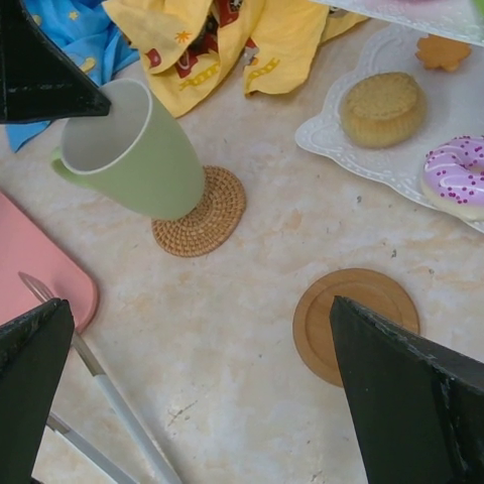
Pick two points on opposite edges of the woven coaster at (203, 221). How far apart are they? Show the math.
Physical size: about 9.7 cm
Opposite edges: (169, 252), (238, 178)
Apparent size = sqrt((238 - 169)^2 + (252 - 178)^2) = 101 px
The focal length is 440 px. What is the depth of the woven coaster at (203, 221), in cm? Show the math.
Distance = focal length * physical size / apparent size = 440 * 9.7 / 101 = 42.3 cm
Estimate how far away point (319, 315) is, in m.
0.335
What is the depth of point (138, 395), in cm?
37.8
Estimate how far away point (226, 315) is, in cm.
37.4
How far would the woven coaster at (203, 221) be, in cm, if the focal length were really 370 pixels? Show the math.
Distance = focal length * physical size / apparent size = 370 * 9.7 / 101 = 35.5 cm
